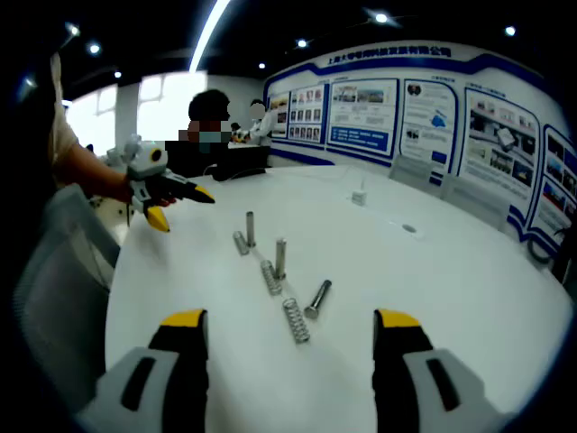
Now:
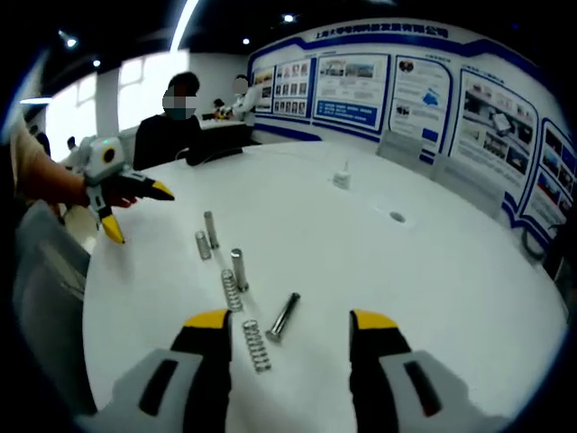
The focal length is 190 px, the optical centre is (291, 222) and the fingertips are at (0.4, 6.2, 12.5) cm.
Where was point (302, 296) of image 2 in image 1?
[332, 283]
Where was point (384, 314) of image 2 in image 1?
[407, 313]
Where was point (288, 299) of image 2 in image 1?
[323, 284]
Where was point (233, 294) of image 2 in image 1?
[272, 281]
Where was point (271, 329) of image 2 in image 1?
[311, 306]
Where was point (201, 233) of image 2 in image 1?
[238, 233]
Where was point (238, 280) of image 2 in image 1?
[277, 269]
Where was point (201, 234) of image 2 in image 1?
[238, 233]
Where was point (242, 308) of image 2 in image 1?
[281, 291]
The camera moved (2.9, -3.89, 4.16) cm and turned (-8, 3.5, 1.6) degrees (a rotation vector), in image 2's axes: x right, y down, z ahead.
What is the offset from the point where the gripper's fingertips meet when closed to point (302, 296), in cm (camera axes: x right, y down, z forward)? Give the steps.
Match in image 1: (332, 283)
Lens distortion: small
Without the rotation = (332, 283) rotated by (8, -3.5, -1.6) degrees = (320, 253)
Shift in y = 253 - 296 = -43 px
Pixels from centre = 253 - 222 = 31 px
Depth = (focal length × move down - pixels from centre × move ahead) / shift = (190 × (-3.89) - 31 × 4.16) / (-43) = (-739.1 - 128.96) / (-43) = -868.06 / (-43) = 20.2 cm
Right of the camera ≈ 1.2 cm
Down from the camera ≈ 8.3 cm
From the fingertips = (right, down, depth) - fingertips = (1.2, 8.3, 20.2) - (0.4, 6.2, 12.5) = (0.8, 2.1, 7.7) cm
Would closing now pinch that exact spot? no
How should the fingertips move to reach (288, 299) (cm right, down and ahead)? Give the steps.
Match in image 1: (323, 284)
Lens distortion: small
Without the rotation = (323, 284) rotated by (8, -3.5, -1.6) degrees = (312, 255)
Shift in y = 255 - 299 = -44 px
Pixels from centre = 255 - 222 = 33 px
Depth = (focal length × move down - pixels from centre × move ahead) / shift = (190 × (-3.89) - 33 × 4.16) / (-44) = (-739.1 - 137.28) / (-44) = -876.38 / (-44) = 19.9 cm
Right of the camera ≈ -0.3 cm
Down from the camera ≈ 8.6 cm
From the fingertips = (right, down, depth) - fingertips = (-0.3, 8.6, 19.9) - (0.4, 6.2, 12.5) = (-0.7, 2.4, 7.4) cm
Would closing now pinch that exact spot? no
